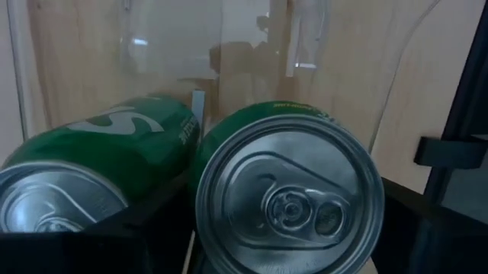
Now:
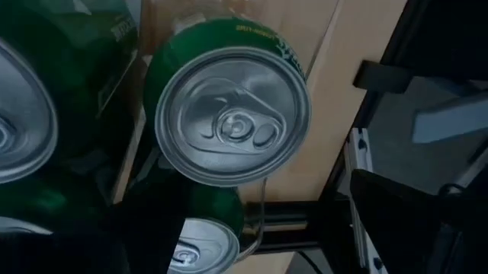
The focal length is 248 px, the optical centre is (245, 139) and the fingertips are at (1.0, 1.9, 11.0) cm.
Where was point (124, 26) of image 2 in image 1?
[189, 127]
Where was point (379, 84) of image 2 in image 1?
[445, 161]
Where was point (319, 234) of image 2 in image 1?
out of view
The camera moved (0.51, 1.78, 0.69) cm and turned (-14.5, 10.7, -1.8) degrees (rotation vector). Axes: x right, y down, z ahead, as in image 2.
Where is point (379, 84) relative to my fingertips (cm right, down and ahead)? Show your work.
Same point in image 1: (445, 161)
Lens distortion: small
With the camera's turn undone = (445, 161) rotated by (14.5, -10.7, 1.8) degrees = (379, 104)
Shift in y = 104 − 84 = 20 px
Pixels from centre = 104 − 139 = -35 px
Depth = (focal length × move down − pixels from centre × move ahead) ÷ shift = (248 × 1.78 − (-35) × 0.69) ÷ 20 = (441.44 − (-24.15)) ÷ 20 = 465.59 ÷ 20 = 23.3 cm
Right of the camera = (x − centre x) × depth ÷ focal length = (379 − 245) × 23.3 ÷ 248 = 12.6 cm
Down from the camera = (y − centre y) × depth ÷ focal length = (84 − 139) × 23.3 ÷ 248 = -5.2 cm
From the fingertips = (right, down, depth) − fingertips = (12.6, -5.2, 23.3) − (1.0, 1.9, 11.0) = (11.6, -7.1, 12.3) cm
Would the fingertips close on that exact spot? no
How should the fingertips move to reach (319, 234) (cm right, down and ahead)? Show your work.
Same point in image 1: out of view, so can't triangulate
Depth ≈ 28.7 cm
Right of the camera = (x − centre x) × depth ÷ focal length = (319 − 245) × 28.7 ÷ 248 = 8.6 cm
Down from the camera = (y − centre y) × depth ÷ focal length = (234 − 139) × 28.7 ÷ 248 = 11.0 cm
From the fingertips = (right, down, depth) − fingertips = (8.6, 11.0, 28.7) − (1.0, 1.9, 11.0) = (7.6, 9.1, 17.7) cm
Would the fingertips close on that exact spot? no
